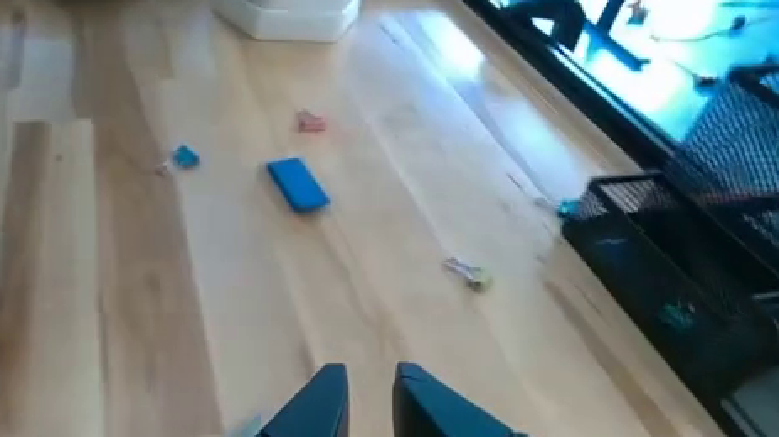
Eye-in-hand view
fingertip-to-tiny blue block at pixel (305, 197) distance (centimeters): 21.2
